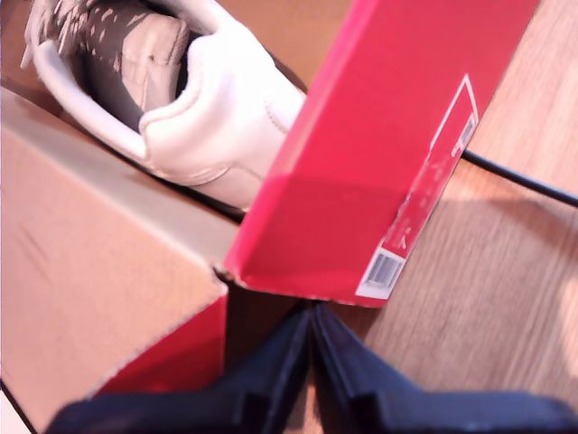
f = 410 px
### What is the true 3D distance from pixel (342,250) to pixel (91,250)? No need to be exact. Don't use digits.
seven centimetres

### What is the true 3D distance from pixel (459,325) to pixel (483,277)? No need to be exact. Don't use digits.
two centimetres

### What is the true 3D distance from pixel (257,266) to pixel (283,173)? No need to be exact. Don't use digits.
two centimetres

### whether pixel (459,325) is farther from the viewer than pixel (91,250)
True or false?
true

